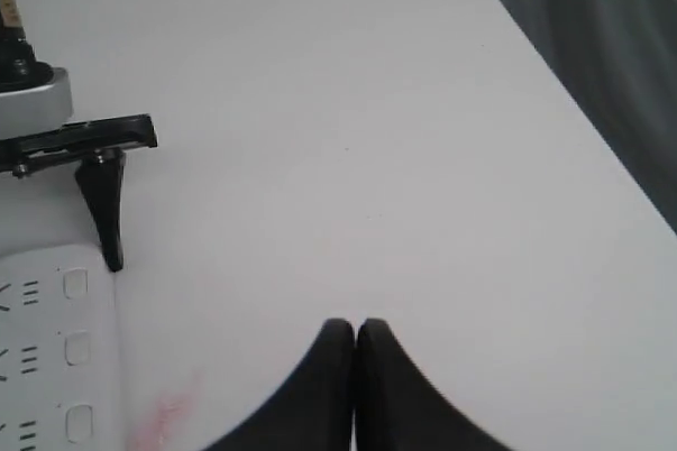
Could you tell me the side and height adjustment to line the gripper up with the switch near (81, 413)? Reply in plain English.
The gripper is lined up with the switch near (81, 413) once it moves 5.5 inches left and 4.7 inches down.
